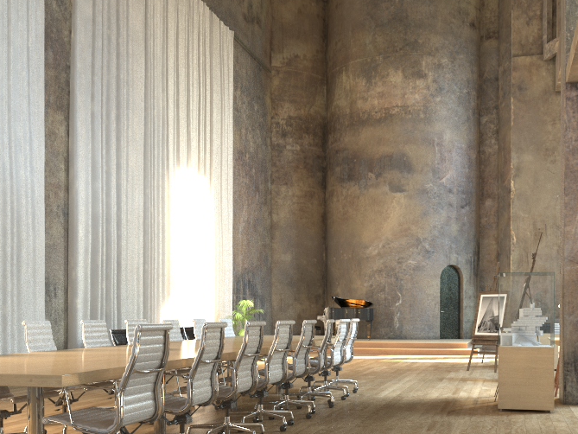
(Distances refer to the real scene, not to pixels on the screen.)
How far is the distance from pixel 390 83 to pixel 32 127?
13.9 metres

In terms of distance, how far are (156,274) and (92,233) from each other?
2.63 meters

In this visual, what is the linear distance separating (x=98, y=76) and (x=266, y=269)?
35.6ft

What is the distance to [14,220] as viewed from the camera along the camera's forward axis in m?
11.5

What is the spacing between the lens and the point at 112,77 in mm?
14712

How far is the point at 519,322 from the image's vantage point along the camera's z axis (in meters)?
26.4

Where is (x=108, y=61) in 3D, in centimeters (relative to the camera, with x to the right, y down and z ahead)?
(-335, -283, 1470)

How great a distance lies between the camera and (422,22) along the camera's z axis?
23.9m

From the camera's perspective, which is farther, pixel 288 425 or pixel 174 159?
pixel 174 159

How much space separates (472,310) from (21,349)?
15.6 m

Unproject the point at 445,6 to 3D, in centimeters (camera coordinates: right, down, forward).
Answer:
(476, -632, 2416)

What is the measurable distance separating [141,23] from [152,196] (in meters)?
3.45

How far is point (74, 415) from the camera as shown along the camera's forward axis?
4436 millimetres

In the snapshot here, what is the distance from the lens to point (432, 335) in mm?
22766

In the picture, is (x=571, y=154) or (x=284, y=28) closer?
(x=571, y=154)

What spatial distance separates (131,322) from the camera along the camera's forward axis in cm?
822

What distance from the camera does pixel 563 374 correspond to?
8.92 meters

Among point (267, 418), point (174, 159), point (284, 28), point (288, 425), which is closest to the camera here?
point (288, 425)

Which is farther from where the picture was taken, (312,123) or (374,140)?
(312,123)

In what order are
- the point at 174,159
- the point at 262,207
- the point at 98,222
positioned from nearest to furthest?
1. the point at 98,222
2. the point at 174,159
3. the point at 262,207

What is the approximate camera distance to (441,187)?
76.9 feet

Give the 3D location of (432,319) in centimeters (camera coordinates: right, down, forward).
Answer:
(436, 310, 2283)

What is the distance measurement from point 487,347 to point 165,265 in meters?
11.4
